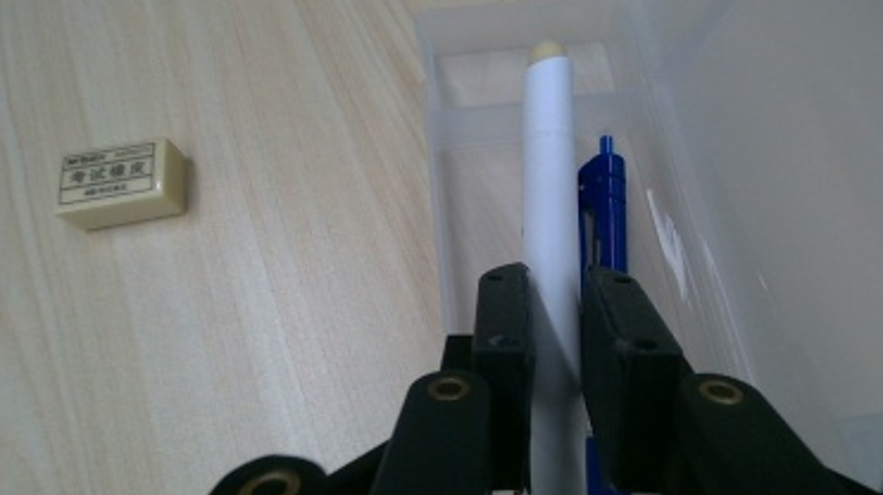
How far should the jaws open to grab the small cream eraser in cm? 2.5 centimetres
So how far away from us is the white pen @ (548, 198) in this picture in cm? 9.5 centimetres
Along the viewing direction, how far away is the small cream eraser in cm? 15.7 centimetres
